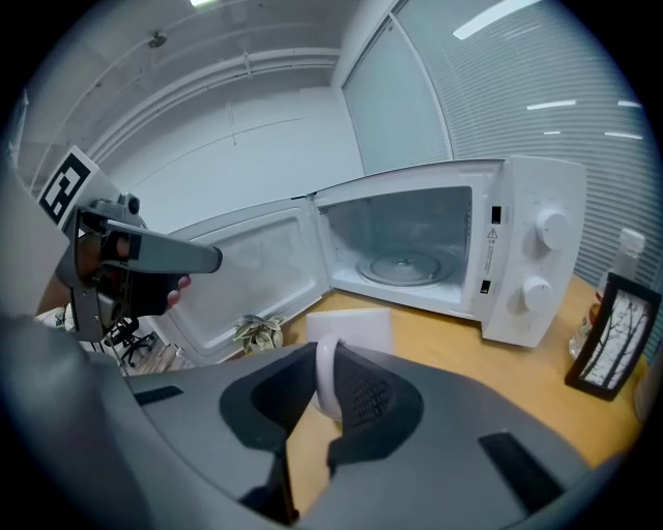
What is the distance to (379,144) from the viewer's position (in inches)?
46.54

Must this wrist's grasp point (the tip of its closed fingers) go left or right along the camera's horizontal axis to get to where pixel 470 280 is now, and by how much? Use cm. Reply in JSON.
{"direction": "right", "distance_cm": 21.7}

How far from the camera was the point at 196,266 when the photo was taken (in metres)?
0.109

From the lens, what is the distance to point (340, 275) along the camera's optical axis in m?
0.397

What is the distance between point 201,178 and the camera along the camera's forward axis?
1416mm

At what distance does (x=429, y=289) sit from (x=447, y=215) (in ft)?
0.869

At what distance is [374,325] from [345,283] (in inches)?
10.01

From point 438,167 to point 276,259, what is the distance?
0.309m

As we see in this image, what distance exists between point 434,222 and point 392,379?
0.486 m

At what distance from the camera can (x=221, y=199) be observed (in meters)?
1.549

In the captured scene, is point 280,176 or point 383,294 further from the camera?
point 280,176

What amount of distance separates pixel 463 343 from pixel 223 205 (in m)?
2.179

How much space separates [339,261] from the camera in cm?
42.7

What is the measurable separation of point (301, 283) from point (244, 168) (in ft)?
6.206

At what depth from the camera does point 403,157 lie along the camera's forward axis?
100.3 cm

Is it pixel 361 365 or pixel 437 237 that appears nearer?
pixel 361 365

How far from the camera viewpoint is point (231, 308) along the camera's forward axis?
0.255 meters

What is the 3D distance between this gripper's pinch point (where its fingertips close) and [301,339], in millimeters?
208

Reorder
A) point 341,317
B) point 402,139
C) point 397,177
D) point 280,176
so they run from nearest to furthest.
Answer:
point 341,317 < point 397,177 < point 402,139 < point 280,176

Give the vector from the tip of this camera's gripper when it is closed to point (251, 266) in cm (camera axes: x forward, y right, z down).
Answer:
(16.5, -13.5, -5.4)

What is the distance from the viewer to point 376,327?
4.69 inches

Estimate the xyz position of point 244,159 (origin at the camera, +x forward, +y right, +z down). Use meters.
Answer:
(1.489, -0.971, -1.248)

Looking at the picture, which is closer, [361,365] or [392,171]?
[361,365]

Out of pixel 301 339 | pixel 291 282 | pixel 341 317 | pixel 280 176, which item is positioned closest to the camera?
pixel 341 317

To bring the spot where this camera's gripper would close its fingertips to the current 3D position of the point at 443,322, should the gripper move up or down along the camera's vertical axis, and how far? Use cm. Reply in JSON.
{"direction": "down", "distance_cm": 4.7}

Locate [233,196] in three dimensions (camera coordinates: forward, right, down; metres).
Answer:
(1.576, -1.107, -0.827)

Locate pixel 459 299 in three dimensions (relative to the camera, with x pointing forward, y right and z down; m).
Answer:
(0.213, 0.217, 0.055)
